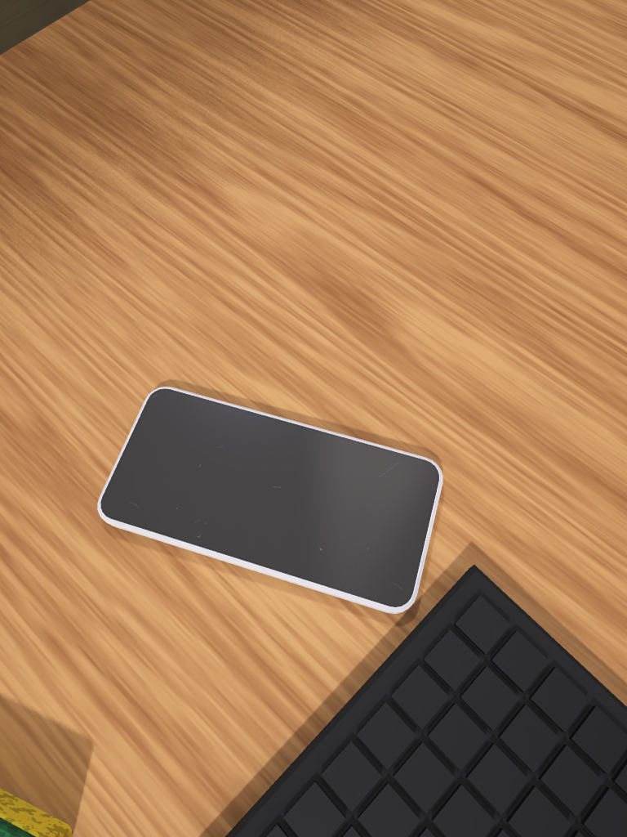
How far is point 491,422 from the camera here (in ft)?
0.958

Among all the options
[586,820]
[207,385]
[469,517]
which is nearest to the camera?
[586,820]

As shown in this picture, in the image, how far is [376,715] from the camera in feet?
0.738

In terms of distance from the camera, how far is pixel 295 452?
279mm

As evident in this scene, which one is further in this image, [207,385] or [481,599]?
[207,385]

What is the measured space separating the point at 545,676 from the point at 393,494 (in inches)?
3.72

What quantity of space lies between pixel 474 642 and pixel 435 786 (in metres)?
0.053

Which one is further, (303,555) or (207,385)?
(207,385)

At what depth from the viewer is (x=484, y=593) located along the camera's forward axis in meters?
0.246

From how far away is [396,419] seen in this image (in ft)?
0.964

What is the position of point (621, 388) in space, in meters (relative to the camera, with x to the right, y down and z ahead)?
(0.157, -0.015, 0.298)

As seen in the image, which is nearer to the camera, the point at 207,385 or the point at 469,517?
the point at 469,517

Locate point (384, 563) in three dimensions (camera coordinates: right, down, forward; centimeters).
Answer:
(3.1, 6.3, 25.7)

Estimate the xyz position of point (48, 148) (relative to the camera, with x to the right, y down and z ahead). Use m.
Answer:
(-0.169, -0.172, 0.375)

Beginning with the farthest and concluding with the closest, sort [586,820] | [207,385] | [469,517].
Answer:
1. [207,385]
2. [469,517]
3. [586,820]

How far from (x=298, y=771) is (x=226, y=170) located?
0.324 metres

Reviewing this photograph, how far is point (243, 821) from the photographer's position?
0.216 m

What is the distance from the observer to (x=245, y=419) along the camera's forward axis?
28.6cm

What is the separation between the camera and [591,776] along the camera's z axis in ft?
0.708

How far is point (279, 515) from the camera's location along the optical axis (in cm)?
26.6

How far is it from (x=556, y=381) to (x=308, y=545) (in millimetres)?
153

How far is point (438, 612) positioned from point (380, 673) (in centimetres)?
3.4

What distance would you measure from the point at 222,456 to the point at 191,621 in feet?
0.245
